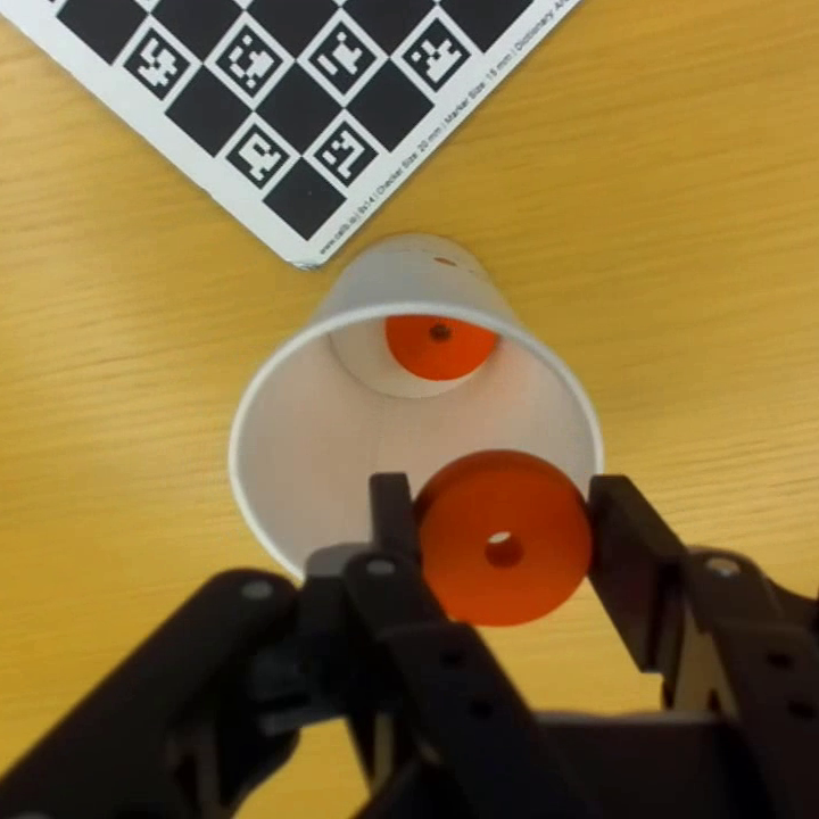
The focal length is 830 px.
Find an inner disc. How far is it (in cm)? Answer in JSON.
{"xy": [439, 349], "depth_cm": 28.5}
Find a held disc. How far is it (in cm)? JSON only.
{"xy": [502, 546], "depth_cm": 16.9}
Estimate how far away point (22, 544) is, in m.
0.36
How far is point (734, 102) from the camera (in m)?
0.26
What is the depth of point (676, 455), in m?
0.32
